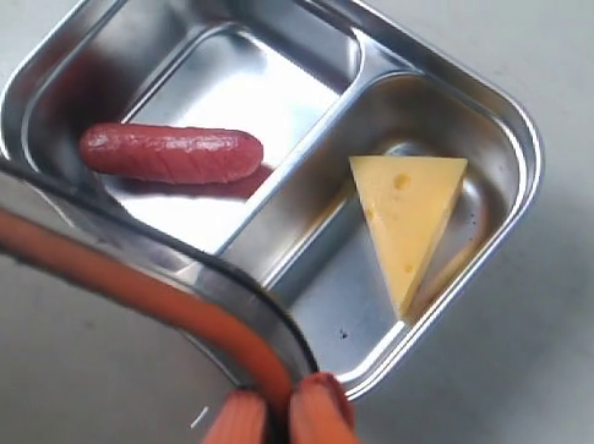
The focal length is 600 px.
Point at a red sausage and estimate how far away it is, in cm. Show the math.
Position in the image: (172, 152)
Opposite edges: (80, 150), (262, 161)
Apparent span = √((262 - 80)² + (161 - 150)²) = 182 px
Physical span ≈ 9.3 cm
Distance from the camera = focal length × physical span / apparent span = 600 × 9.3 / 182 = 30.7 cm
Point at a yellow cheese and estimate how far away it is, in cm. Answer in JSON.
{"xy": [407, 214], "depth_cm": 25.8}
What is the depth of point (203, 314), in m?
0.095
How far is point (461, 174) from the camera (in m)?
0.257
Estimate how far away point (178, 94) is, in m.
0.339
